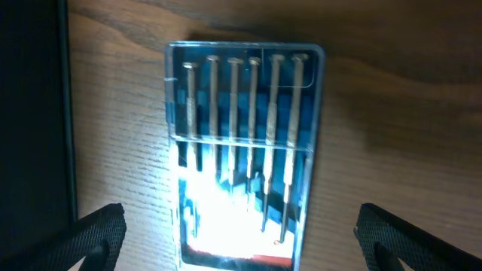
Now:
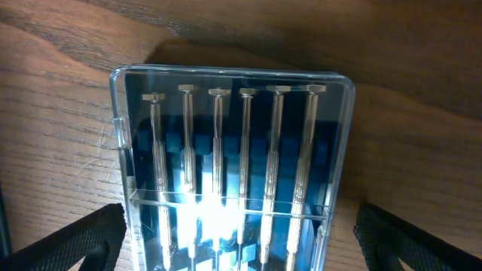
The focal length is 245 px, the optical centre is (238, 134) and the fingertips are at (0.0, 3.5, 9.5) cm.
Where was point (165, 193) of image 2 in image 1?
[194, 136]
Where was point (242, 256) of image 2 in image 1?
[250, 187]
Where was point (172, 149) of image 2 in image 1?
[201, 103]
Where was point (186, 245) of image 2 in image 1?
[209, 172]
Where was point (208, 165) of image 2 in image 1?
[226, 114]
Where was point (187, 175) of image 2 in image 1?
[211, 121]
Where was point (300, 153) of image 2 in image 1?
[291, 105]
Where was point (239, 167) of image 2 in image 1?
[246, 116]
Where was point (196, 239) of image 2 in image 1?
[217, 168]
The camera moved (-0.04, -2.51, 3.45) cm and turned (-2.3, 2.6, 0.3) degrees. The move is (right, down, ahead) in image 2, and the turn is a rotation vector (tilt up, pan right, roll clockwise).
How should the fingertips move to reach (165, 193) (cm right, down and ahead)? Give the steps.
Match in image 1: (194, 136)
Lens distortion: small
With the camera's turn undone = (194, 136) rotated by (2.3, -2.6, -0.3) degrees = (182, 126)
Shift in y = 126 - 193 = -67 px
Pixels from centre = 126 - 134 = -8 px
Depth = (focal length * move down - pixels from centre * move ahead) / shift = (245 * (-2.51) - (-8) * 3.45) / (-67) = (-614.95 - (-27.6)) / (-67) = -587.35 / (-67) = 8.8 cm
Right of the camera = (x - centre x) * depth / focal length = (165 - 238) * 8.8 / 245 = -2.6 cm
Down from the camera = (y - centre y) * depth / focal length = (193 - 134) * 8.8 / 245 = 2.1 cm
From the fingertips = (right, down, depth) - fingertips = (-2.6, 2.1, 8.8) - (0.0, 3.5, 9.5) = (-2.6, -1.4, -0.7) cm
Between the fingers? maybe
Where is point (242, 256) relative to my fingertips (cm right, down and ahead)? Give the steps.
Match in image 1: (250, 187)
Lens distortion: small
With the camera's turn undone = (250, 187) rotated by (2.3, -2.6, -0.3) degrees = (239, 177)
Shift in y = 177 - 256 = -79 px
Pixels from centre = 177 - 134 = 43 px
Depth = (focal length * move down - pixels from centre * move ahead) / shift = (245 * (-2.51) - 43 * 3.45) / (-79) = (-614.95 - 148.35) / (-79) = -763.3 / (-79) = 9.7 cm
Right of the camera = (x - centre x) * depth / focal length = (242 - 238) * 9.7 / 245 = 0.2 cm
Down from the camera = (y - centre y) * depth / focal length = (256 - 134) * 9.7 / 245 = 4.8 cm
From the fingertips = (right, down, depth) - fingertips = (0.2, 4.8, 9.7) - (0.0, 3.5, 9.5) = (0.2, 1.3, 0.2) cm
Between the fingers? maybe
